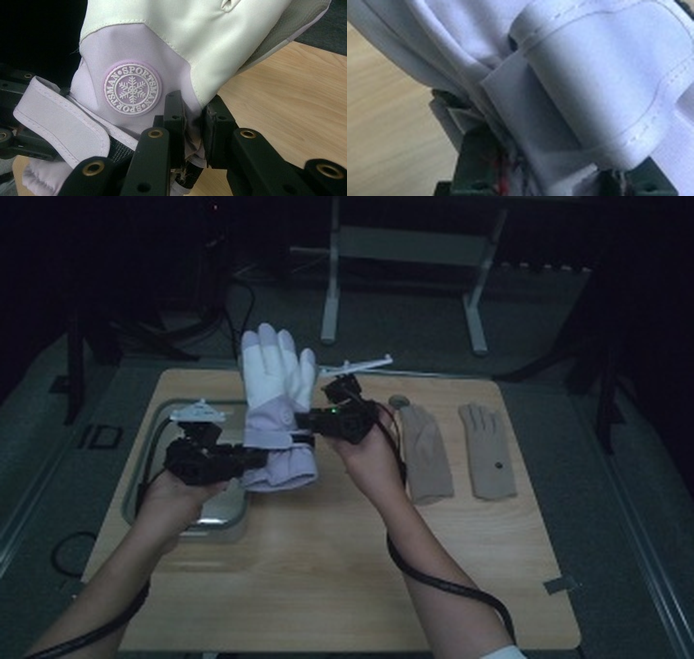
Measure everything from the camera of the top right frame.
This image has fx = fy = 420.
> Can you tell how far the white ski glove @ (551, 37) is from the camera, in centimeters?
7.8 cm
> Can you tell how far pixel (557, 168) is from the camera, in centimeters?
8.9 cm
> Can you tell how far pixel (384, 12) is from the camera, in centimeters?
9.9 cm
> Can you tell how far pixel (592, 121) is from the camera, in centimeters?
7.9 cm
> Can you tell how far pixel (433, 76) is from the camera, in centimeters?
10.9 cm
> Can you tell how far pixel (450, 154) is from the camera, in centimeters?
32.1 cm
